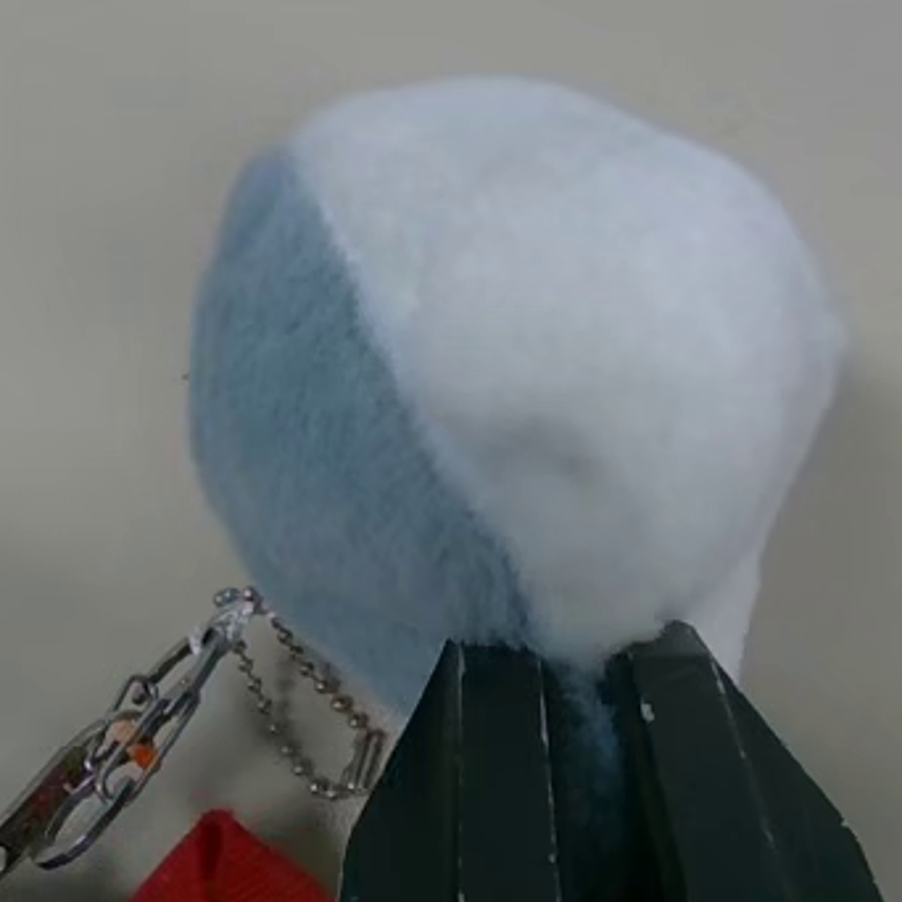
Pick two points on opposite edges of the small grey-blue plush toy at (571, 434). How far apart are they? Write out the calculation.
Actual size ≈ 5.5 cm
Edge pixels: (199, 308), (778, 504)
Size in pixels = √((778 - 199)² + (504 - 308)²) = 611 px
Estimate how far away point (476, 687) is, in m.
0.073
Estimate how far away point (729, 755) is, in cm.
7.1
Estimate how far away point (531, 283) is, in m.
0.078
